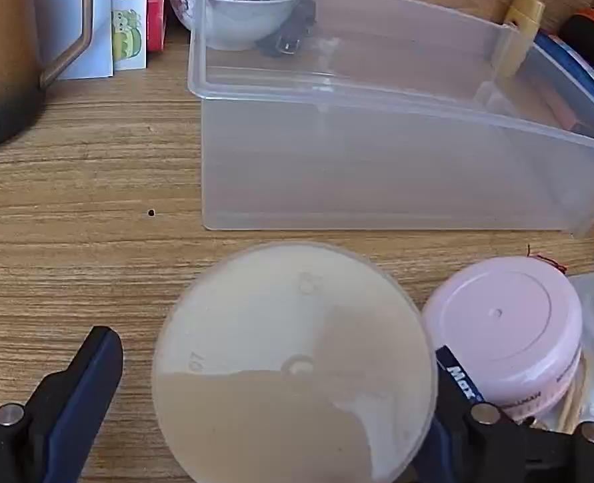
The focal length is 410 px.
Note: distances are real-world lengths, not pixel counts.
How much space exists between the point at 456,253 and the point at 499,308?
0.263 feet

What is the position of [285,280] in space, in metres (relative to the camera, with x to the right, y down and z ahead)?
(-0.002, 0.008, 0.084)

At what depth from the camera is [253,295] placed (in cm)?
8.2

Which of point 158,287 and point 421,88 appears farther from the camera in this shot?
point 421,88

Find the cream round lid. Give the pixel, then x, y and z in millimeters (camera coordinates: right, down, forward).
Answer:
(295, 394), at (0, 29, 75)

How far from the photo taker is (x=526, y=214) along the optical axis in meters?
0.213

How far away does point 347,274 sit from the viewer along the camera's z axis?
0.086 meters

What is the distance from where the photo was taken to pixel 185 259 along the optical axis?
16.5cm

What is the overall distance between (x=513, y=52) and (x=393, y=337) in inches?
12.17

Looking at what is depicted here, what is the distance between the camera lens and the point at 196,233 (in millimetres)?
175

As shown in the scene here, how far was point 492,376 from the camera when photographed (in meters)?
0.108

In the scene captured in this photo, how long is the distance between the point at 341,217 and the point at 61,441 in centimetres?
15.1

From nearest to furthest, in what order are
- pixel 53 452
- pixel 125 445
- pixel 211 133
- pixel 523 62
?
pixel 53 452
pixel 125 445
pixel 211 133
pixel 523 62

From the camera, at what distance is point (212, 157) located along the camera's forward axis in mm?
146

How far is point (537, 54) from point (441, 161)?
188 mm

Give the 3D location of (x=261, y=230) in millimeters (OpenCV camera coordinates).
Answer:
(-16, -5, 185)

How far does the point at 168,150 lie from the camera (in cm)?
20.6

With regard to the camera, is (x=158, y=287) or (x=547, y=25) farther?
(x=547, y=25)
